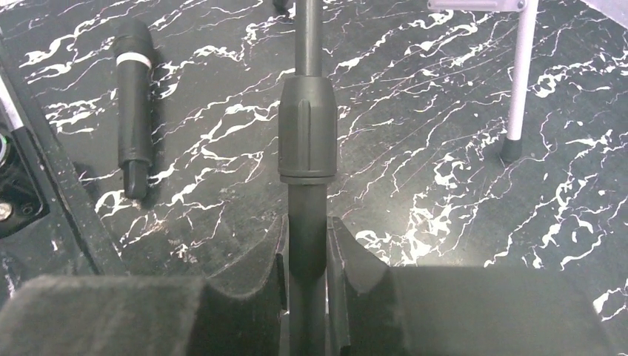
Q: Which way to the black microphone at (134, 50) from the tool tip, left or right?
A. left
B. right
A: A
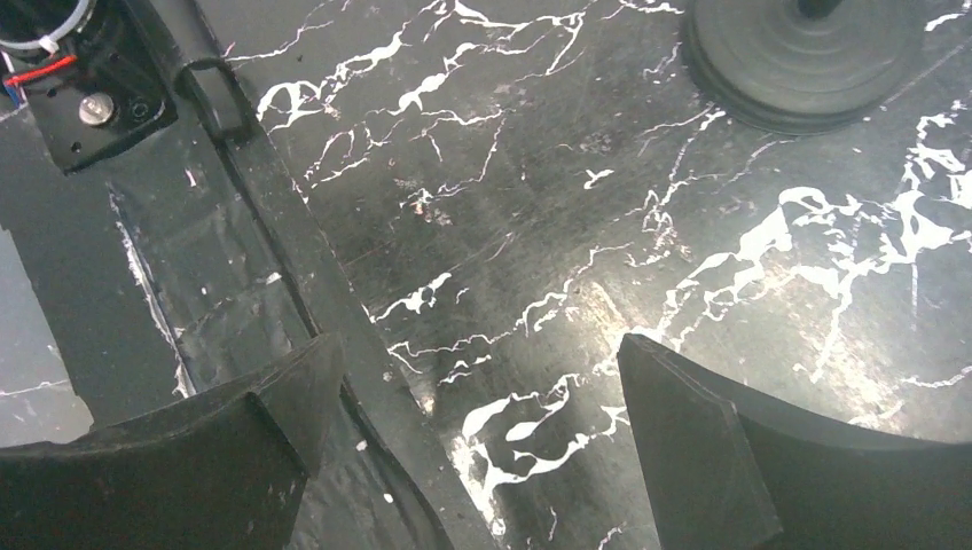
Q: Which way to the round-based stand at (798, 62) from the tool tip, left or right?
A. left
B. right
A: B
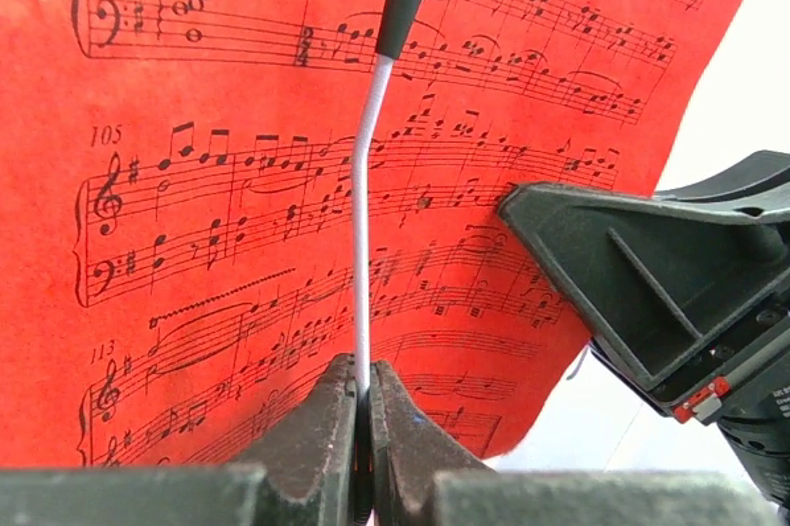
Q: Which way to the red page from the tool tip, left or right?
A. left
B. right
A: A
